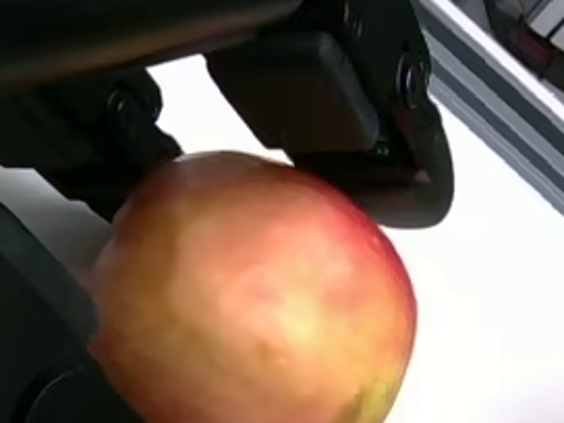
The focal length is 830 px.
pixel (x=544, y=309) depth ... 12.2 in
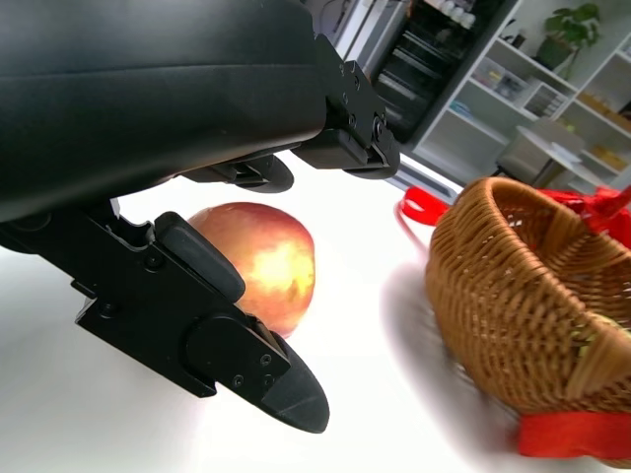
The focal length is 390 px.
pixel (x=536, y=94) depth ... 126.8 in
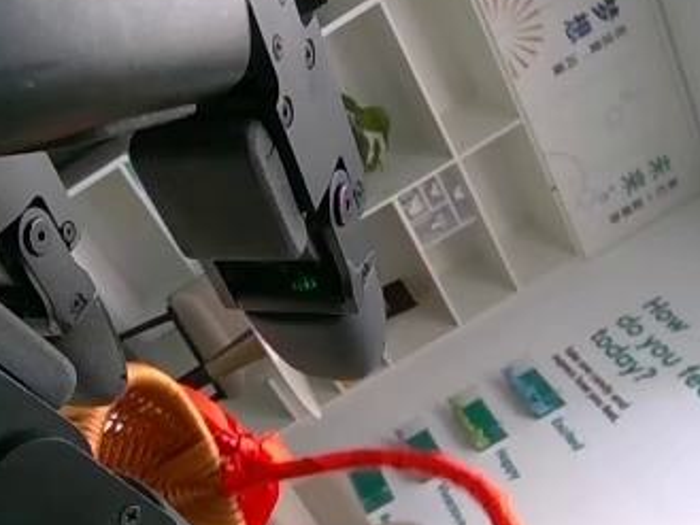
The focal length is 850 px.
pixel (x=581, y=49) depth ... 152.0 in
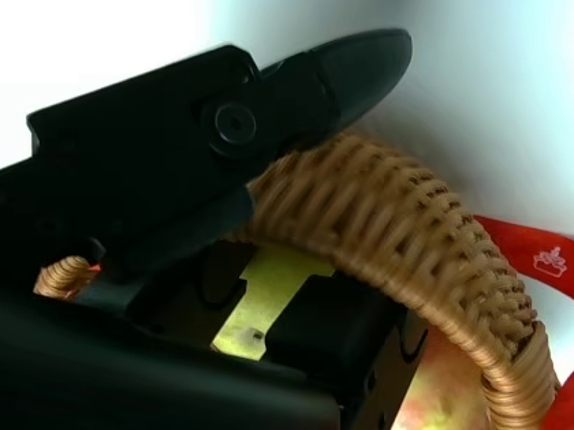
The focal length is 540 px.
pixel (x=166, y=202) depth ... 3.1 in
